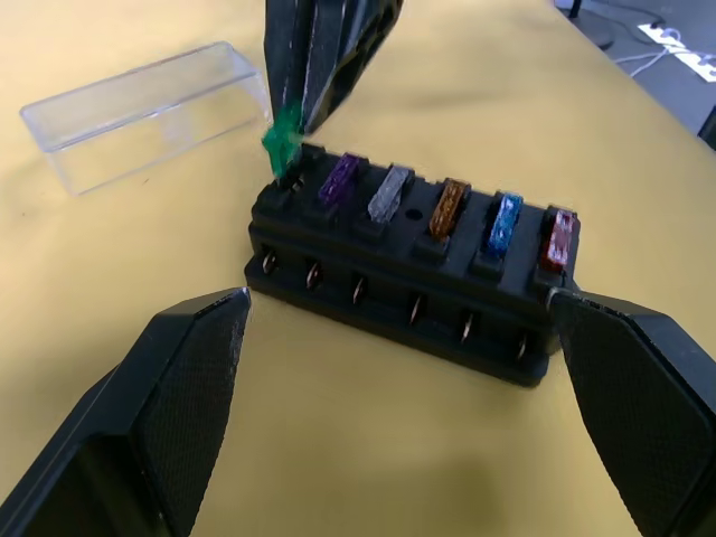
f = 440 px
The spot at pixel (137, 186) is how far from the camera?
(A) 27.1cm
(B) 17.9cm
B

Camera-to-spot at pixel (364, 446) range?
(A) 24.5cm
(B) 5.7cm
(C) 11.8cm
C

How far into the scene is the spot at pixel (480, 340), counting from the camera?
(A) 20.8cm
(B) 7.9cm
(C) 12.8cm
C

